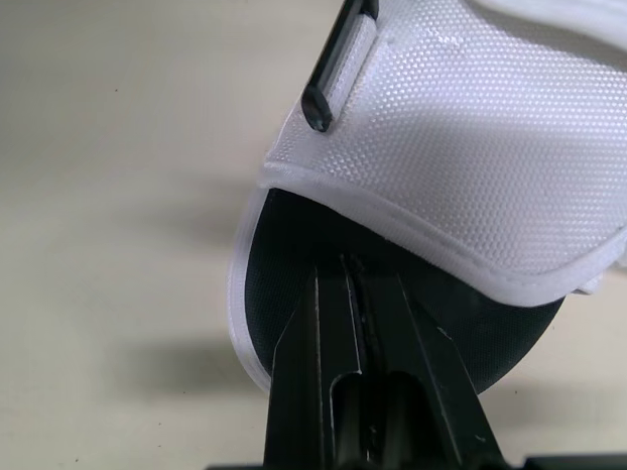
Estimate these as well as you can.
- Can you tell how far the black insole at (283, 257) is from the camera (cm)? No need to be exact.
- 10 centimetres
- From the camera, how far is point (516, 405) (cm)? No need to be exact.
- 11 centimetres
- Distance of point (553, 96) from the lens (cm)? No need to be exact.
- 8 centimetres
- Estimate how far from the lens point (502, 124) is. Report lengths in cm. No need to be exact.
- 8 centimetres
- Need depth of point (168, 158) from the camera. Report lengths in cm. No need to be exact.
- 11 centimetres
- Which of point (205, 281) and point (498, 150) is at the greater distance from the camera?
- point (205, 281)
